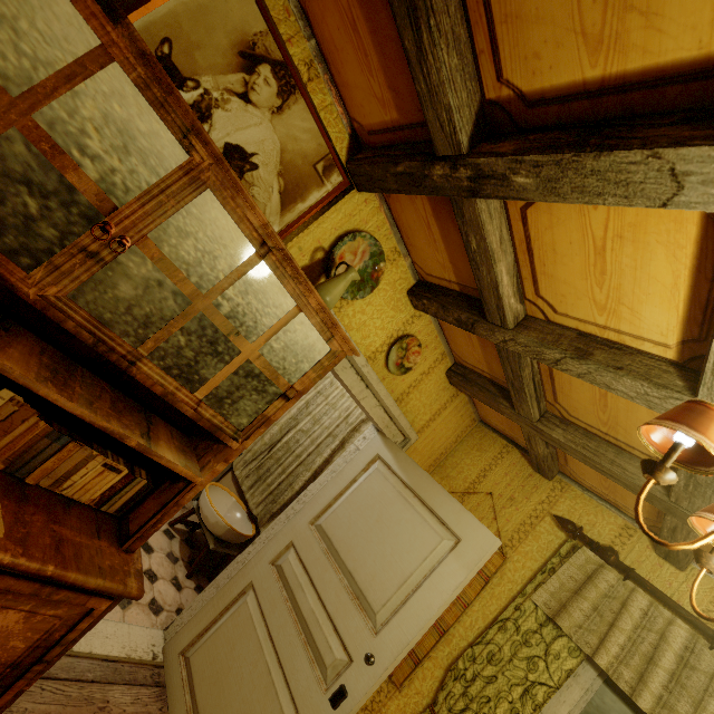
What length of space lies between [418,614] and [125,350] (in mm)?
1888

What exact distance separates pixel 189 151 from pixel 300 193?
30.2 inches

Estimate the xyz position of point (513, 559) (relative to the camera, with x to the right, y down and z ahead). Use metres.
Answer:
(1.13, 1.46, 2.57)

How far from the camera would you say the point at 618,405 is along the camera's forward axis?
1.68m

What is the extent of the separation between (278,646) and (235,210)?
2365 mm

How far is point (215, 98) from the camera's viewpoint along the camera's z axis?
1387mm

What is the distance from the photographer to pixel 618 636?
6.47 feet

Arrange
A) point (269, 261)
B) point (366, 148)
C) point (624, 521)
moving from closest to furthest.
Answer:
point (269, 261), point (366, 148), point (624, 521)

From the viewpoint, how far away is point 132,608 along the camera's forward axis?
251 centimetres

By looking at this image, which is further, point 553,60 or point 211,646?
point 211,646

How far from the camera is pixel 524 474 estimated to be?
9.54ft

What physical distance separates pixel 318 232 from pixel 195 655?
8.91ft

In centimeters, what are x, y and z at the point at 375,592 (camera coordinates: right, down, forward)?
(11, 135, 204)

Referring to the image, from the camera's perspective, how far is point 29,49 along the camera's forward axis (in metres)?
0.79

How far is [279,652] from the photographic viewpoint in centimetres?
207

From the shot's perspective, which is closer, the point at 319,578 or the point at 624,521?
the point at 319,578

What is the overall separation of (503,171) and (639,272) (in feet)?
1.78

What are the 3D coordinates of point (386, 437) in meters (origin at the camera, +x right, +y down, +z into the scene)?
(0.22, 0.61, 2.70)

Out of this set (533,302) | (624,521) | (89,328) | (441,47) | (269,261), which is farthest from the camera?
(624,521)

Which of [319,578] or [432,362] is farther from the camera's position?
[432,362]

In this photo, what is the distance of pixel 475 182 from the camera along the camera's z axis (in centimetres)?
121

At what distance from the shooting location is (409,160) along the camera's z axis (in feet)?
4.56

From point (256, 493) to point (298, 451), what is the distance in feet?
2.10
